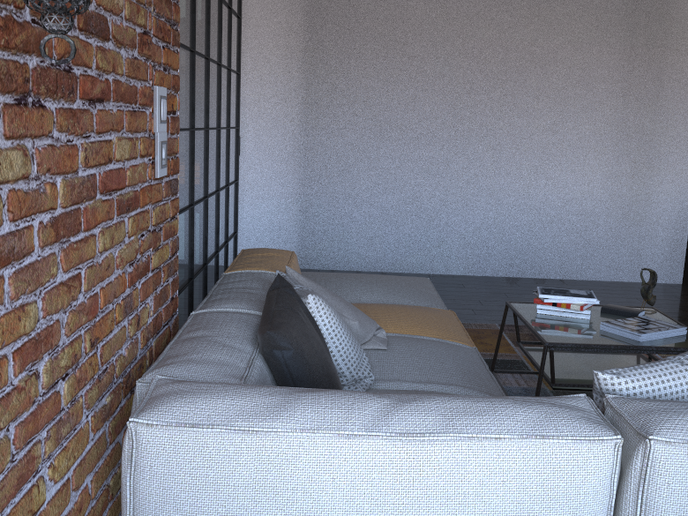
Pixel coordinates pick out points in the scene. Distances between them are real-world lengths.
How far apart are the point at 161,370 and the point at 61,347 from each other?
1.27 ft

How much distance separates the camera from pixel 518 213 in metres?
6.73

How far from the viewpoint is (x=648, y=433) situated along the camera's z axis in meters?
1.61

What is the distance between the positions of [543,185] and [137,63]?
5190 millimetres

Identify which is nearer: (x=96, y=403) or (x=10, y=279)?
(x=10, y=279)

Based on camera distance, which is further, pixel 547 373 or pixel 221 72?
pixel 221 72

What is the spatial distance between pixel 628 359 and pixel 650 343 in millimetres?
530

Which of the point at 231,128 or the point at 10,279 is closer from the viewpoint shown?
the point at 10,279

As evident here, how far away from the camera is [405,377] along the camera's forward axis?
8.69 ft

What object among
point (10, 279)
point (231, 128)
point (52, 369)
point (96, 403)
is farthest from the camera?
point (231, 128)

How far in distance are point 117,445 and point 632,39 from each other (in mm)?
5874

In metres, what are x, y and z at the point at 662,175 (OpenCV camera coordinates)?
(2.74, -0.71, 6.68)

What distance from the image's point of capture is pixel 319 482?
1578 mm

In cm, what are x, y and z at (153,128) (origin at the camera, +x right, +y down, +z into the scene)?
(-53, -36, 222)

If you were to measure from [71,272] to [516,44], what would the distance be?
559cm

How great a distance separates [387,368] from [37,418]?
149cm

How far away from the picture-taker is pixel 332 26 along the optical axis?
646 centimetres

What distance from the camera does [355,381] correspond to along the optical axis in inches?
101

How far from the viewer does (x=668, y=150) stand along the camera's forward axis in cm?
664

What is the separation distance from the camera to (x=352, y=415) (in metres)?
1.64

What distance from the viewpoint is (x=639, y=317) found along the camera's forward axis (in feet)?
11.7

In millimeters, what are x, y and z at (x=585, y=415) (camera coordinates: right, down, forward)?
(526, 342, 1690)

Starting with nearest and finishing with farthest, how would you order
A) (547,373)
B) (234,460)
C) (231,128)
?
(234,460) → (547,373) → (231,128)
